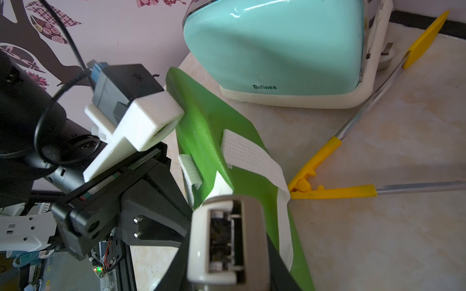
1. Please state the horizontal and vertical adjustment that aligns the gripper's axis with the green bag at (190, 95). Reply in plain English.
Shift 2.9 cm to the left and 6.2 cm up.
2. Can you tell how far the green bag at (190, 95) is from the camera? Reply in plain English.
Somewhere near 12.1 cm.
